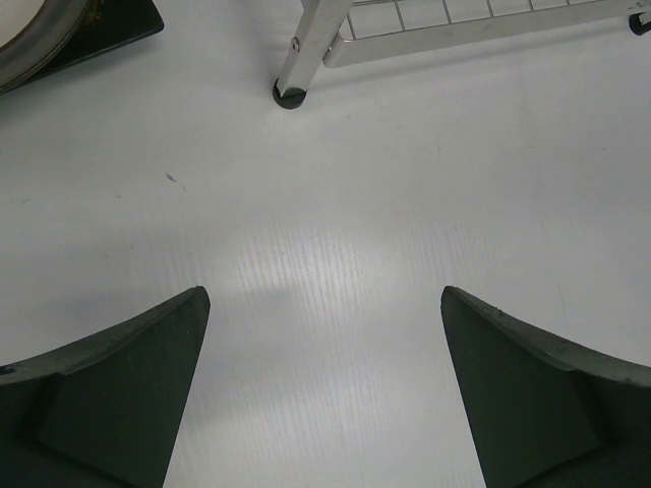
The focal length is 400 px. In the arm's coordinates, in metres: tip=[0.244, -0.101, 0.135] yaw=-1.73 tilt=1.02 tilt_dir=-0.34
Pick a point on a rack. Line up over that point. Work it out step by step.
Rack: pixel (367, 22)
Where the gripper would land: (273, 295)
Error right in the picture ≈ 0.069 m
Error up in the picture ≈ 0.211 m
Picture right, in the arm's axes = (cos(yaw), sin(yaw)) = (cos(-1.73), sin(-1.73)) = (-0.159, -0.987)
Picture up, in the arm's axes = (-sin(yaw), cos(yaw)) = (0.987, -0.159)
Move = error right × picture right + error up × picture up = 0.069 × (-0.159, -0.987) + 0.211 × (0.987, -0.159) = (0.197, -0.102) m
New position = tip + move = (0.244, -0.101) + (0.197, -0.102) = (0.441, -0.203) m
Length of the move = √(0.197² + (-0.102)²) = 0.222 m
Already lined up (within 0.02 m)? 0.222 ≥ 0.02, so no
